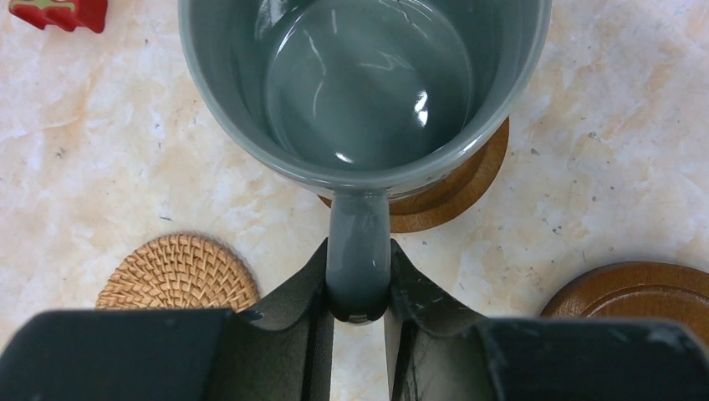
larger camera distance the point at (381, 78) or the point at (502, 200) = point at (502, 200)
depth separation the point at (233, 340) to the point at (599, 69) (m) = 0.147
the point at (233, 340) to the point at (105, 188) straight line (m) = 0.229
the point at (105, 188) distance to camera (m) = 0.217
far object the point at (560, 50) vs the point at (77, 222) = point at (77, 222)
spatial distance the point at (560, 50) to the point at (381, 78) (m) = 0.113
